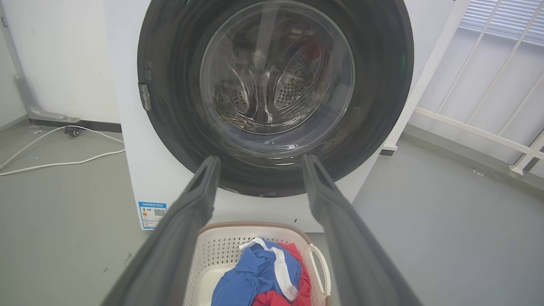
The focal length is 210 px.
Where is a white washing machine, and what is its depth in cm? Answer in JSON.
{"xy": [259, 82], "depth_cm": 44.9}
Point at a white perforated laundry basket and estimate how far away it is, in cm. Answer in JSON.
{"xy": [218, 253], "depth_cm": 54.4}
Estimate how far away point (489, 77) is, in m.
1.30
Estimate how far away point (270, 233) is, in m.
0.55
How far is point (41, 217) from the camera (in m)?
0.59
